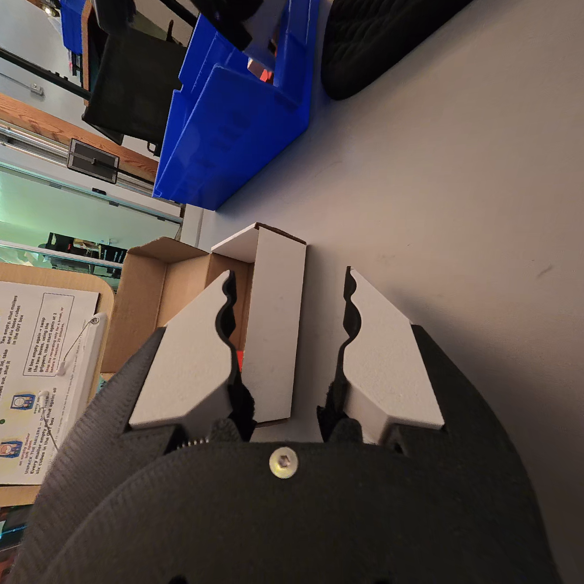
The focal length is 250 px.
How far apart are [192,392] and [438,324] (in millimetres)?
121

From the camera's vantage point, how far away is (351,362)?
7.6 centimetres

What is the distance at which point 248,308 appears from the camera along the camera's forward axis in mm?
289

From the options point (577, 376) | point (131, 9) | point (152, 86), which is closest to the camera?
point (577, 376)

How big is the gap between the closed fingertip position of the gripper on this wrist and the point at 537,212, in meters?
0.118

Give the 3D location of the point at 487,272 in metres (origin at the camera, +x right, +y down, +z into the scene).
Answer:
(0.093, -0.009, 0.116)

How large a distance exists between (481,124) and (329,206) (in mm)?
108

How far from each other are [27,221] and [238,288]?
4.986 m

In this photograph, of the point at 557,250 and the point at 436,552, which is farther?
the point at 557,250

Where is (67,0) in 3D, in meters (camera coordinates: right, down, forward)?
(-1.310, -1.703, 1.431)

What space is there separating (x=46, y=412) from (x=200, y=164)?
429 millimetres

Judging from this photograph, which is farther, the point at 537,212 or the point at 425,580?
the point at 537,212

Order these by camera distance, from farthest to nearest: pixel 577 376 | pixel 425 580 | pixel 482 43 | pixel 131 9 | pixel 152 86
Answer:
pixel 152 86 > pixel 131 9 > pixel 482 43 > pixel 577 376 > pixel 425 580

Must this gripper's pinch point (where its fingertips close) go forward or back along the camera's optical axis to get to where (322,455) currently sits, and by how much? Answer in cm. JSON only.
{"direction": "back", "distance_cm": 10.2}

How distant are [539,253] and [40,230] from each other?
528.4 centimetres

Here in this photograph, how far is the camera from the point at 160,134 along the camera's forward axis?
80.1 cm

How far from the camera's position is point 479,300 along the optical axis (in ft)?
0.383

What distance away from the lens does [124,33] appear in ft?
0.771

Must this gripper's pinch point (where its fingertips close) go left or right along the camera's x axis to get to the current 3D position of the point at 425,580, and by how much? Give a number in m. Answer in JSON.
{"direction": "right", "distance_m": 0.021}

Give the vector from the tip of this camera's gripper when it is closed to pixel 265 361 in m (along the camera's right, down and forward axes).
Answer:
(-0.020, 0.067, 0.034)

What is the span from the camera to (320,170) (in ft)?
0.760

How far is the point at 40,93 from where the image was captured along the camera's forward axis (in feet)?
11.695

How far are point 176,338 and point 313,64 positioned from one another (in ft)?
1.096

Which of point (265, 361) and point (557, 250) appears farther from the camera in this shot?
point (265, 361)

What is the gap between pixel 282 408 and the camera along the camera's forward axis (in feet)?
0.637

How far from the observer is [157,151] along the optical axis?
6.906 feet

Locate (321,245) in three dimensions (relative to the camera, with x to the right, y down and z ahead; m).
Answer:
(0.026, -0.040, 0.212)
